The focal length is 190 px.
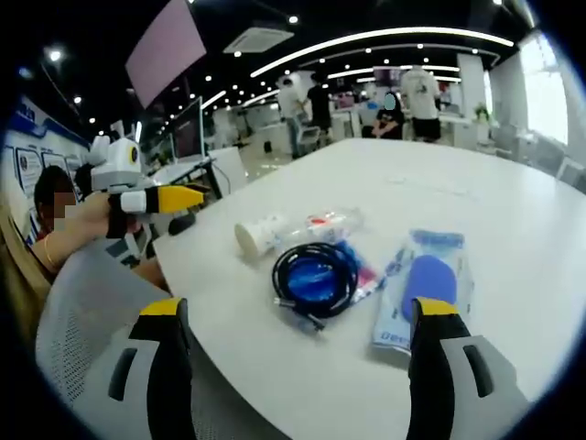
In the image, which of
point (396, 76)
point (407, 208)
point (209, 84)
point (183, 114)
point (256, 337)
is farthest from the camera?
point (209, 84)

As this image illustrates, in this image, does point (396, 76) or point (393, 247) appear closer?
point (393, 247)

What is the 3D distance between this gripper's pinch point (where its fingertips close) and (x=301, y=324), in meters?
0.11

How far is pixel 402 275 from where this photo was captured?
0.23 m

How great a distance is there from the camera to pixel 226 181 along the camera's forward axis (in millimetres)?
2008

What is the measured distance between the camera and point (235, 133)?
4.43 metres

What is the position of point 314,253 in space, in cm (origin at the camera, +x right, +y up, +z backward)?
(2.4, -5.1, -26.5)

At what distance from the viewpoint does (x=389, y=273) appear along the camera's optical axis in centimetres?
24.2

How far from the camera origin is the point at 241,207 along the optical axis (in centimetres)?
53.8

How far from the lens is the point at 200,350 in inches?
7.35

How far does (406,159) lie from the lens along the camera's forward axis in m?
0.63

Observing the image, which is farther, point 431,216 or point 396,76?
point 396,76

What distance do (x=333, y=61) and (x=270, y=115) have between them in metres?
2.31

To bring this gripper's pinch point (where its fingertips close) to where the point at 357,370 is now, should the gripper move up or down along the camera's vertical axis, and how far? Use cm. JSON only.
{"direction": "down", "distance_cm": 10.2}

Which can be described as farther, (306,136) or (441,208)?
(306,136)

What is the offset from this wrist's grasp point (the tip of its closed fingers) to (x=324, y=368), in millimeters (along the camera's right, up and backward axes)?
(17, -103, -27)

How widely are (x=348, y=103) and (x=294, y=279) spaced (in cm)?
359.6

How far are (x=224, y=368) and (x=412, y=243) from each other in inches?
12.44

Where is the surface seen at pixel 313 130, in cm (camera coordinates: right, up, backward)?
(27.0, 140.9, -296.5)

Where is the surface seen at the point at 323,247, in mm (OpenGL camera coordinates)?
(37, -43, -268)

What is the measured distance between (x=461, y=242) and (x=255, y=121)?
5.14m

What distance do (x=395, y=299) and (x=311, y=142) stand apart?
299.1 cm

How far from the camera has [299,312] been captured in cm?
19.5

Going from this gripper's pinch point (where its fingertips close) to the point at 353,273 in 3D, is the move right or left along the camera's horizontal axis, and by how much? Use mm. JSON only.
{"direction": "right", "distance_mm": 63}

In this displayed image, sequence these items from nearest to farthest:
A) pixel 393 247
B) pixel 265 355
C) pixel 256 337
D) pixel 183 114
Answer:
pixel 265 355, pixel 256 337, pixel 393 247, pixel 183 114

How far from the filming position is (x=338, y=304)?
8.08 inches

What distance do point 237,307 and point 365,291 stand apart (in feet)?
0.59
